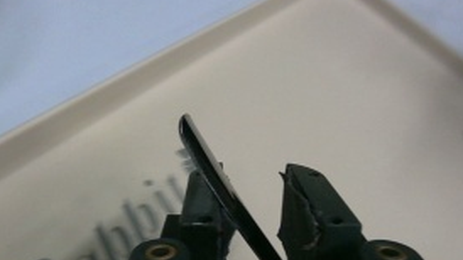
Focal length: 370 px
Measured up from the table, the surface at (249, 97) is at 0.00 metres.
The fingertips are 0.04 metres off the table.
